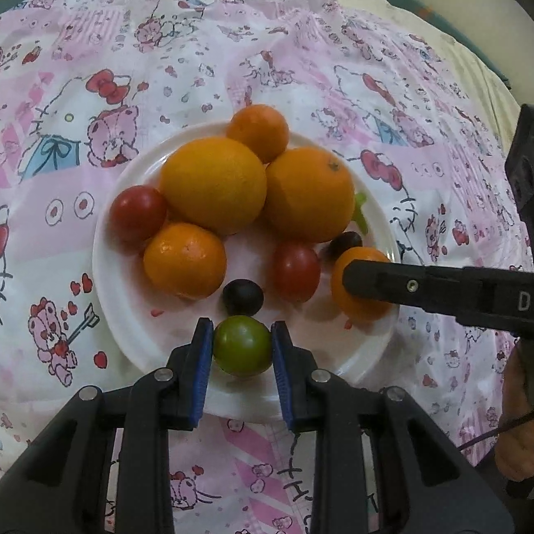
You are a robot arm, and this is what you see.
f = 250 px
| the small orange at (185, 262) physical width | 4.1 cm |
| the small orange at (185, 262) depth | 11.6 cm |
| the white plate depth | 11.7 cm |
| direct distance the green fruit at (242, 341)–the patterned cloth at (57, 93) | 26.9 cm |
